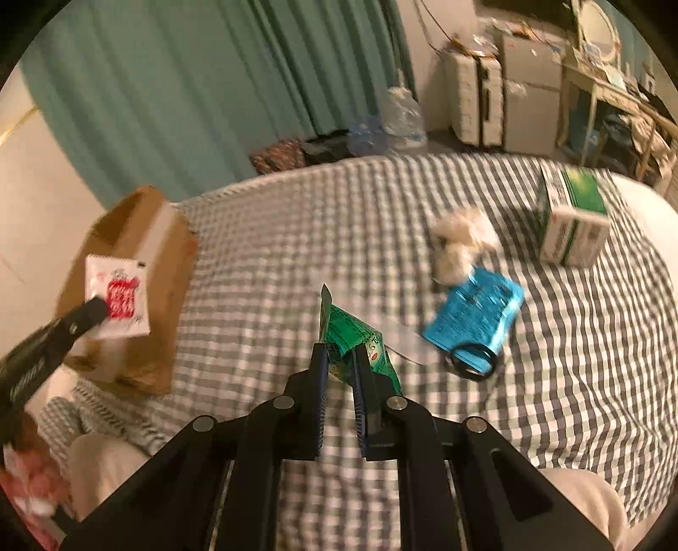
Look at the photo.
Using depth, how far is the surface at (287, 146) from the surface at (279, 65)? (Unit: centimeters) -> 68.2 cm
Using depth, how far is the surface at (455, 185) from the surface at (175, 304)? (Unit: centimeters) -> 42.9 cm
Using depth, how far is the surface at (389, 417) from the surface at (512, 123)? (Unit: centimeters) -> 171.4 cm
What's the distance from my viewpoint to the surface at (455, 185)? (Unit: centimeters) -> 31.9 cm
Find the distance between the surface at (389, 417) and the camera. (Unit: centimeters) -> 7.1 cm
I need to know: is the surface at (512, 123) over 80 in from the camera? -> no
